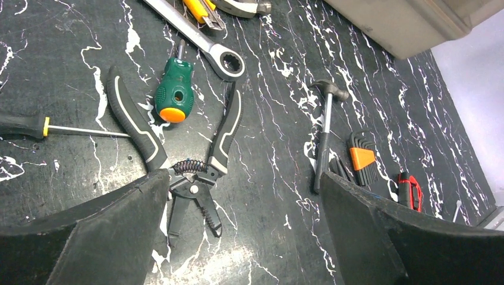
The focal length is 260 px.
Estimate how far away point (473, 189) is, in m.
0.545
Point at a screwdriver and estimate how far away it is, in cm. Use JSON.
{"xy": [28, 124], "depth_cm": 17.6}
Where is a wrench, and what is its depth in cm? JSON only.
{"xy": [224, 59], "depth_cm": 29.6}
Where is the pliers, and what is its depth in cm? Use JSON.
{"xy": [189, 188], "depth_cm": 22.9}
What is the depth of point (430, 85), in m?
0.581
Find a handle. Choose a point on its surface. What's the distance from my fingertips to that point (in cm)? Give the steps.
Where the fingertips would meet: pixel (243, 175), depth ≈ 14.9 cm
Handle: pixel (125, 110), depth ≈ 21.2 cm
Ahead = object depth − fingertip depth = 21.2 − 14.9 = 6.3 cm
Right of the fingertips ≈ -9.9 cm
Down from the fingertips ≈ -4.7 cm
Total distance = √(ahead² + right² + down²) = √(6.3² + (-9.9)² + (-4.7)²) = 12.6 cm
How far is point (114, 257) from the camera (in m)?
0.090
